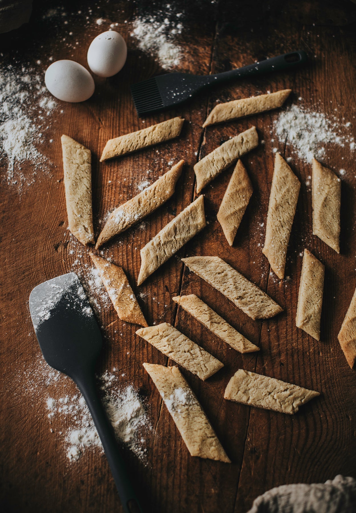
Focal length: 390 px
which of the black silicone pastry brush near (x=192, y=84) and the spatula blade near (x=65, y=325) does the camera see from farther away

The black silicone pastry brush.

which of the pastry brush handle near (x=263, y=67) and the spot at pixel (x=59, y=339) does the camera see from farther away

The pastry brush handle near (x=263, y=67).

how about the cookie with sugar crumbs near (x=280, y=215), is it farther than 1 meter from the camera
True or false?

False.

